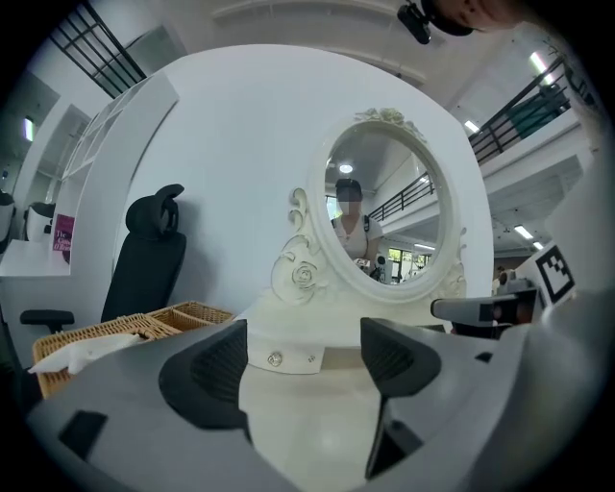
Q1. Does point (x=349, y=219) fall at a range of less than 90 centimetres from the camera?
A) Yes B) No
A1. A)

Q2. Checking: how far is the round knob @ (x=276, y=359) from my camera right now?
A) 23 centimetres B) 33 centimetres
A2. A)

Q3. What's farther from the viewpoint: point (x=269, y=355) or point (x=397, y=132)?
A) point (x=269, y=355) B) point (x=397, y=132)
A3. B)

